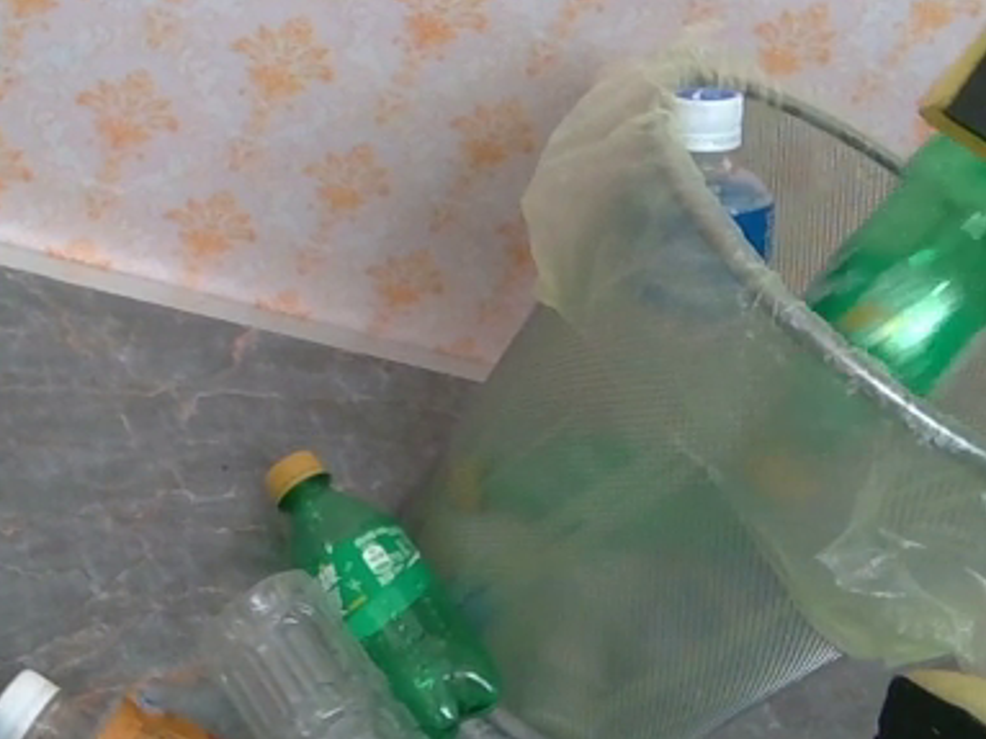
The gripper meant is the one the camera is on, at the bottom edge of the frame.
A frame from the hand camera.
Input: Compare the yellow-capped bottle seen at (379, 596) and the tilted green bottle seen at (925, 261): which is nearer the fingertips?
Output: Pretty sure it's the tilted green bottle.
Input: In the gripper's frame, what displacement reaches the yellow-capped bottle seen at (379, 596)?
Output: The gripper should go 0.003 m to the right, 0.240 m down and 0.314 m forward.
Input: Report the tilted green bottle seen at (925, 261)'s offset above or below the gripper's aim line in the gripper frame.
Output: The up/down offset of the tilted green bottle seen at (925, 261) from the tool axis, in the gripper's own frame, is 0.052 m down.
